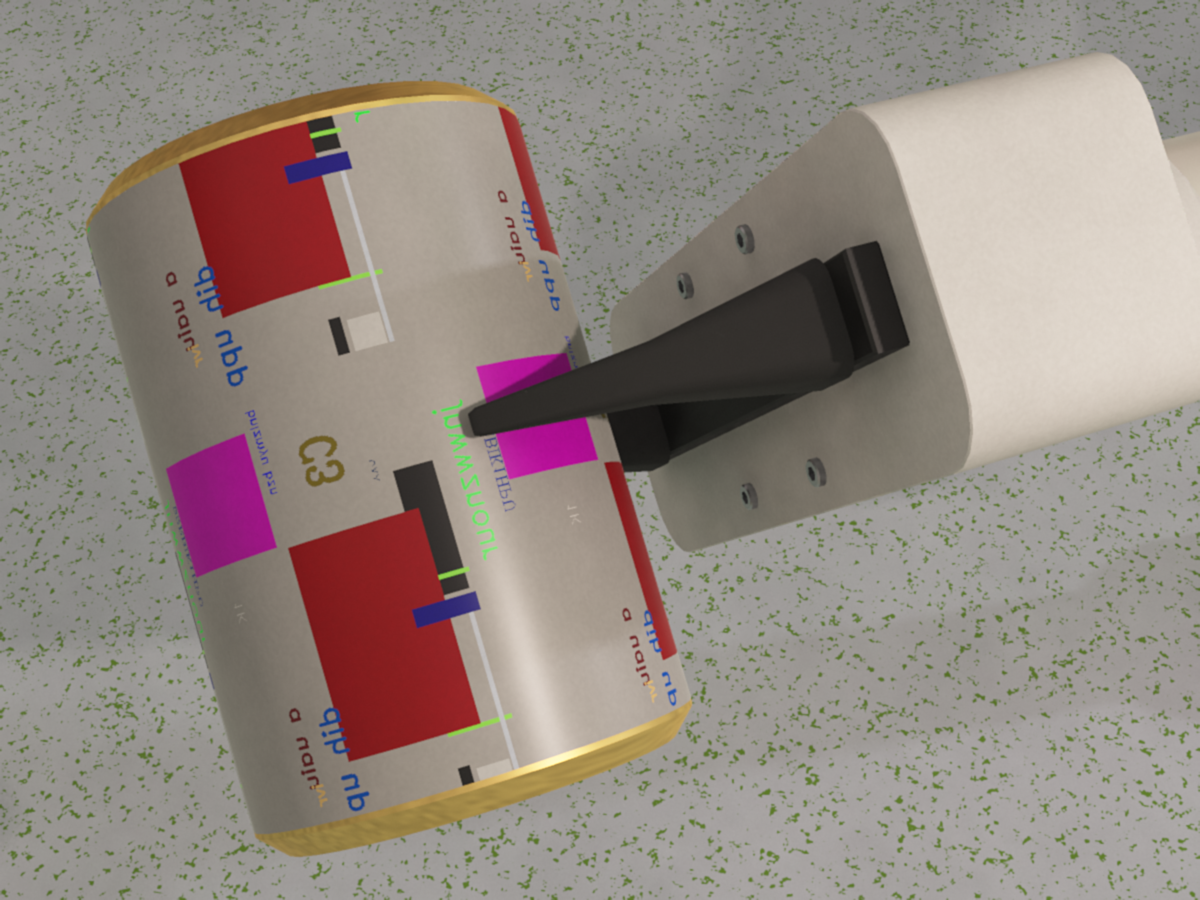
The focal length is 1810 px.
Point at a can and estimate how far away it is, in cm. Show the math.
Pixel: (362, 473)
Edge pixels: (277, 103), (486, 811)
Apparent size = √((486 - 277)² + (811 - 103)²) = 738 px
True size ≈ 10.9 cm
Distance from the camera = focal length · true size / apparent size = 1810 · 10.9 / 738 = 26.7 cm
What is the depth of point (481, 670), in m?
0.263
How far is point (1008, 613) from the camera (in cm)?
61.3
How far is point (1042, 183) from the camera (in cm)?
25.4
